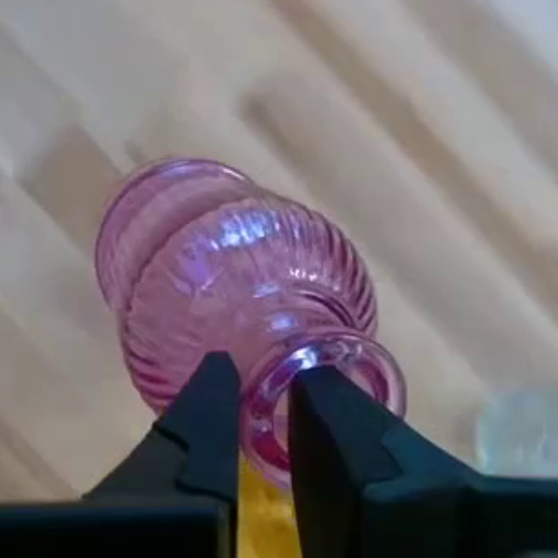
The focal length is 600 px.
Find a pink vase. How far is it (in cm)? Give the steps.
Pixel: (232, 272)
Opposite edges: (125, 355), (367, 274)
Size in the image = √((367 − 125)² + (355 − 274)²) = 255 px
True size ≈ 5.7 cm
Distance = focal length × true size / size in the image = 600 × 5.7 / 255 = 13.4 cm
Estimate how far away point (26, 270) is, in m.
0.27
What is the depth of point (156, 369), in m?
0.13
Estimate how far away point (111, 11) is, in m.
0.26
